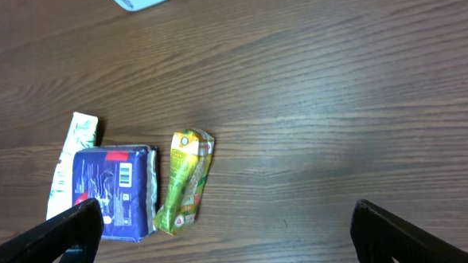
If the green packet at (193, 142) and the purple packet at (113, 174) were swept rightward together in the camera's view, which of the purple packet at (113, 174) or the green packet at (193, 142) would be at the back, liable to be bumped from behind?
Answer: the purple packet
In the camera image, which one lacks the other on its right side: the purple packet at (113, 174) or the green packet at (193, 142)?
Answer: the green packet
